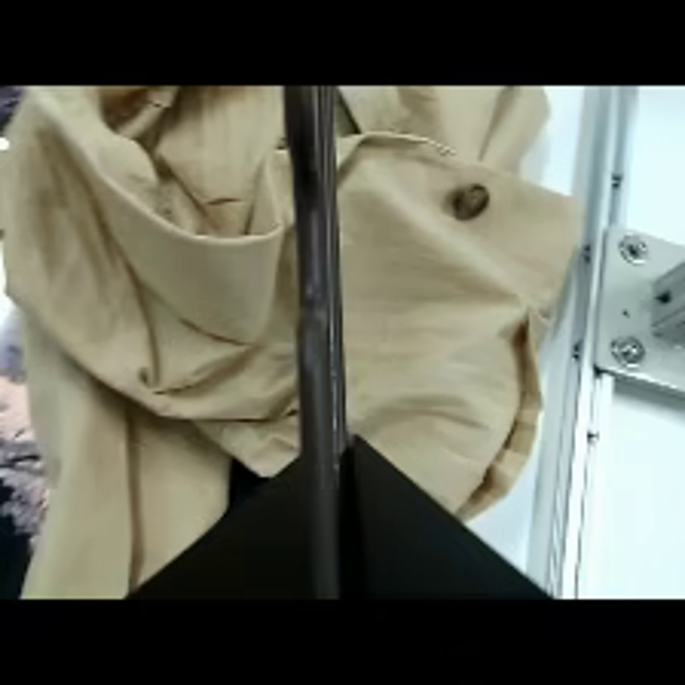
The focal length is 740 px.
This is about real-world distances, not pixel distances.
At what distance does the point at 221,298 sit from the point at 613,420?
0.243 m

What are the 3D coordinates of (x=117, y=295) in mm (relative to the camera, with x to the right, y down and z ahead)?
(-94, -28, 342)

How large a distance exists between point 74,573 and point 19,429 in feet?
0.271

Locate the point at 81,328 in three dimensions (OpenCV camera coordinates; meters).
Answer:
(-0.108, -0.012, 0.334)

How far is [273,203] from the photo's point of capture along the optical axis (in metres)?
0.334

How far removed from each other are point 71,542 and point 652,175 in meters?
0.425

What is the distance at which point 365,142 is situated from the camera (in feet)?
1.213

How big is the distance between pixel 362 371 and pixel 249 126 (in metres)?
0.135

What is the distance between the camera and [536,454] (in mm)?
409

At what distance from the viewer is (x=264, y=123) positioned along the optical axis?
0.366 m

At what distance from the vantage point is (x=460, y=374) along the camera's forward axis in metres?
0.352

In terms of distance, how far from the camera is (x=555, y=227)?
419mm

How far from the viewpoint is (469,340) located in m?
0.363

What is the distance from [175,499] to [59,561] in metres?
0.062

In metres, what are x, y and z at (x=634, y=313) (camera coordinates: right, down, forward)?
(0.186, -0.024, 0.433)

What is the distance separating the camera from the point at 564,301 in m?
0.444

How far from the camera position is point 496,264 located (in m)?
0.393

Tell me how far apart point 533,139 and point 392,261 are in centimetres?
15.5
